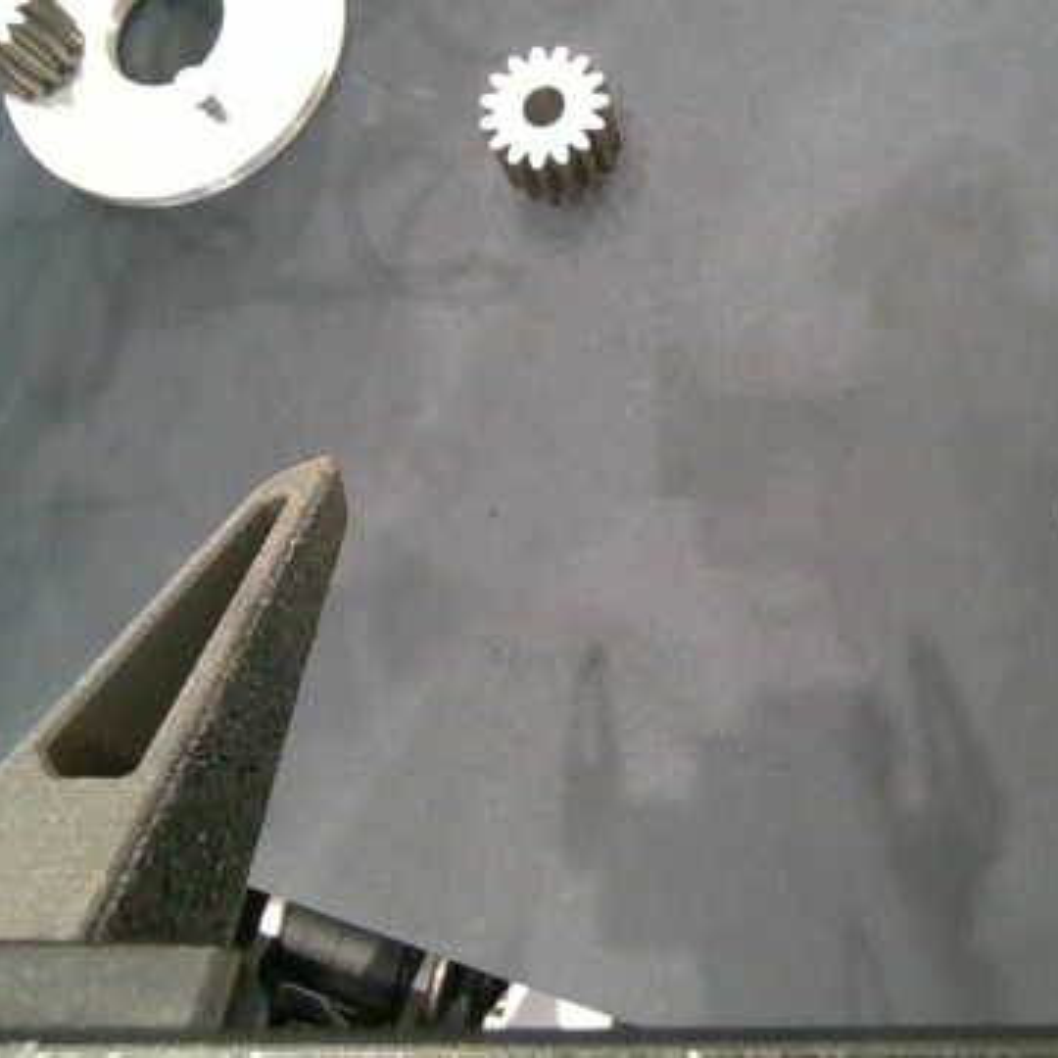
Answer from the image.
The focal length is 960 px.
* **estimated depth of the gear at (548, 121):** 0.312 meters.
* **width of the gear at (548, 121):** 0.040 meters.
